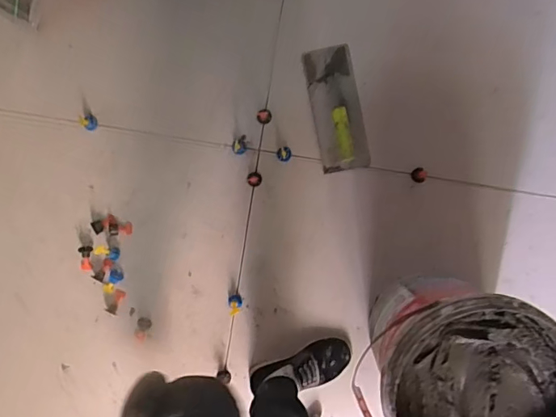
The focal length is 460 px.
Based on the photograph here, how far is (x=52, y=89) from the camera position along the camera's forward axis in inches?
40.19

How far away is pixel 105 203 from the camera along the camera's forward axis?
1.057 metres

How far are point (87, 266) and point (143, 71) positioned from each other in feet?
1.504

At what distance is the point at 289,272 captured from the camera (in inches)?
41.64

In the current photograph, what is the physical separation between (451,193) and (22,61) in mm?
984

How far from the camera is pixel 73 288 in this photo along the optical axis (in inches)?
42.35

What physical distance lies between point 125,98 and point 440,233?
764 millimetres

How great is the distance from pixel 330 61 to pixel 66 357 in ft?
2.975

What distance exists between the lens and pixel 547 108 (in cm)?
92.1

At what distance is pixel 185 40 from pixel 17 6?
0.334 metres

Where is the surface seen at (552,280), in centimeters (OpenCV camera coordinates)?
(58.4, 15.2, 98.7)

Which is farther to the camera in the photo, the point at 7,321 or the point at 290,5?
the point at 7,321

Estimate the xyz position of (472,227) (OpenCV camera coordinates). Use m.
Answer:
(0.429, 0.042, 1.024)

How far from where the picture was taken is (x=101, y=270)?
1060 millimetres

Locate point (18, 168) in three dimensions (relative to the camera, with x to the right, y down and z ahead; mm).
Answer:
(-587, -91, 1050)

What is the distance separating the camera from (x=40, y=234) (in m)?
1.069

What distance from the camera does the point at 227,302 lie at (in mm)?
1059

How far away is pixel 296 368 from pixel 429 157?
53.8 centimetres

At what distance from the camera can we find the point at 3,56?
3.349 feet
